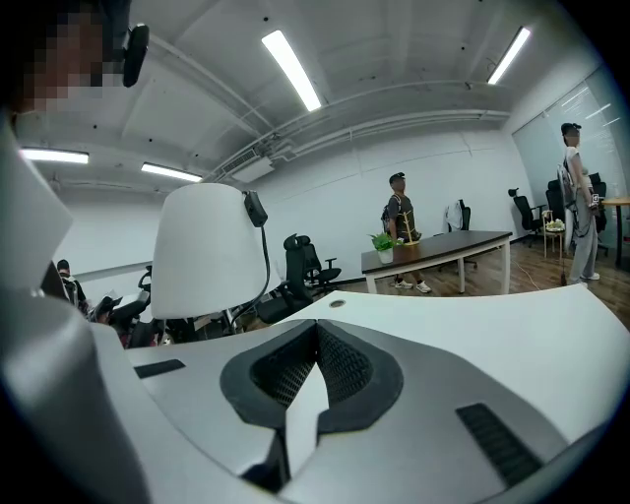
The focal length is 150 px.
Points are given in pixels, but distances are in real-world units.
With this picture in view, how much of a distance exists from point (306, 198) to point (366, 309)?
3025mm

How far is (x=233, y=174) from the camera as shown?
2.906 metres

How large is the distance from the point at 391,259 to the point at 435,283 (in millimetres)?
1608

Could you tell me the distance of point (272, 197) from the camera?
11.349 ft

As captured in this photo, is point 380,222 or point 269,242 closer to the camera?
point 380,222

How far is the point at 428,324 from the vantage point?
0.960 ft

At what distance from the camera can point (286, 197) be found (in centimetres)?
332.7

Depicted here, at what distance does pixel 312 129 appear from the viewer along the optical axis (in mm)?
2456

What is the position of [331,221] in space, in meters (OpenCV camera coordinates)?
(0.322, -0.542, 3.048)

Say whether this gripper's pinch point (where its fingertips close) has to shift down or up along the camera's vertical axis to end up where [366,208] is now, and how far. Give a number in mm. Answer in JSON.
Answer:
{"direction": "up", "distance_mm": 829}

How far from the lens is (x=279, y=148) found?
264.4 cm

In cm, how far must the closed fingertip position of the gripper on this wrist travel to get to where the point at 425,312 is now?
41.0

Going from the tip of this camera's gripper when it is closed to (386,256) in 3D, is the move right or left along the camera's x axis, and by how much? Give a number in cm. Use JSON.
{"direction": "right", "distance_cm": 47.3}

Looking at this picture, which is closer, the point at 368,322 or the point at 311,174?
the point at 368,322

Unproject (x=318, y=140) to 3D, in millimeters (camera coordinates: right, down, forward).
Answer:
(49, -1932, 2335)

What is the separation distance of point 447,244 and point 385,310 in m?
0.955

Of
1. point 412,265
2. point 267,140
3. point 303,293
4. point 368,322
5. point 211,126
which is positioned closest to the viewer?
point 368,322

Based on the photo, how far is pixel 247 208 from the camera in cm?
22.4

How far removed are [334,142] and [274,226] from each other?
227.7 centimetres

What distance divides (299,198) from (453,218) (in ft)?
10.057

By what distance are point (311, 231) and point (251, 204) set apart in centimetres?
301.8

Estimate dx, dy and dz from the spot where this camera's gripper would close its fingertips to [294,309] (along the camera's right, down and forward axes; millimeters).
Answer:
(-188, 523, 1223)

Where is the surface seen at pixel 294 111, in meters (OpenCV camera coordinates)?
(-0.403, -2.640, 2.277)

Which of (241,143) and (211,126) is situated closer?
(211,126)

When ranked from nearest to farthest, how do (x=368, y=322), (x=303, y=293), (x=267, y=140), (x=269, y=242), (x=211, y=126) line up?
(x=368, y=322)
(x=303, y=293)
(x=211, y=126)
(x=267, y=140)
(x=269, y=242)

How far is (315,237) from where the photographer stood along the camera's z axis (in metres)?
3.210

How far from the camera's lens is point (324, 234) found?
123.34 inches
